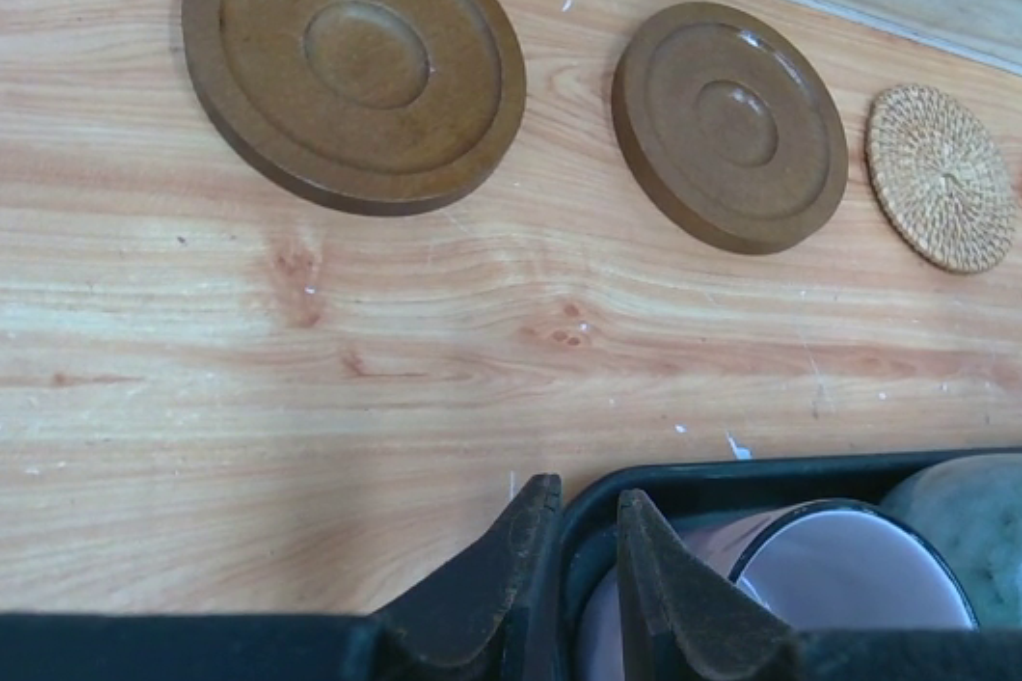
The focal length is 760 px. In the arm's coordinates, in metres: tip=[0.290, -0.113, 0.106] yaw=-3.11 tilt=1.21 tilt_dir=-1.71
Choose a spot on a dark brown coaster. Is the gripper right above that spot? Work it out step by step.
Dark brown coaster: at (357, 62)
Where the gripper would land: (463, 551)
Error right in the image: about -0.051 m
Error up in the image: about 0.155 m
Image right, in the arm's axes = (cos(yaw), sin(yaw)) = (cos(-3.11), sin(-3.11)) = (-1.000, -0.032)
Image up, in the arm's axes = (-sin(yaw), cos(yaw)) = (0.032, -1.000)
Move = error right * image right + error up * image up = -0.051 * (-1.000, -0.032) + 0.155 * (0.032, -1.000) = (0.056, -0.153) m
New position = tip + move = (0.290, -0.113) + (0.056, -0.153) = (0.346, -0.266) m
Distance to move = sqrt(0.056^2 + (-0.153)^2) = 0.163 m
Lined up (within 0.02 m)? 0.163 >= 0.02, so no
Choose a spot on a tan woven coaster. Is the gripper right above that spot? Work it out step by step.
Tan woven coaster: at (940, 184)
Where the gripper would land: (463, 551)
Error right in the image: about 0.217 m
Error up in the image: about 0.187 m
Image right, in the arm's axes = (cos(yaw), sin(yaw)) = (cos(-3.11), sin(-3.11)) = (-1.000, -0.032)
Image up, in the arm's axes = (-sin(yaw), cos(yaw)) = (0.032, -1.000)
Move = error right * image right + error up * image up = 0.217 * (-1.000, -0.032) + 0.187 * (0.032, -1.000) = (-0.211, -0.194) m
New position = tip + move = (0.290, -0.113) + (-0.211, -0.194) = (0.079, -0.307) m
Distance to move = sqrt((-0.211)^2 + (-0.194)^2) = 0.287 m
Lined up (within 0.02 m)? 0.287 >= 0.02, so no
